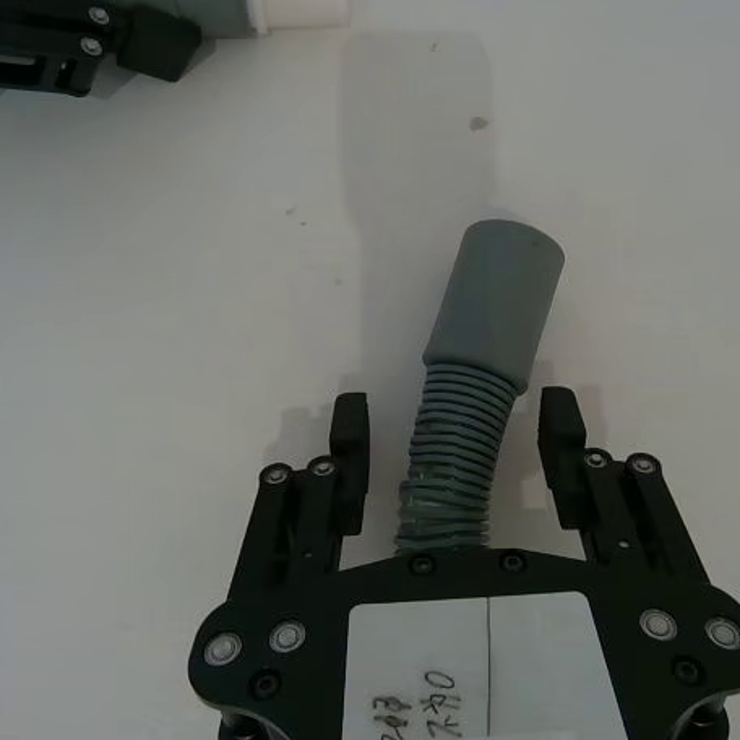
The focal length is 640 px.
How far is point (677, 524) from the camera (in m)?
0.135
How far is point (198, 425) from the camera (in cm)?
16.3
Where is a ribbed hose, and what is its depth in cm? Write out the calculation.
Location: (466, 403)
Edge pixels: (409, 453), (492, 470)
Apparent size = √((492 - 409)² + (470 - 453)²) = 85 px
Real size ≈ 2.1 cm
Distance = focal length · real size / apparent size = 640 · 2.1 / 85 = 15.8 cm
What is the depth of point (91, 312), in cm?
17.1
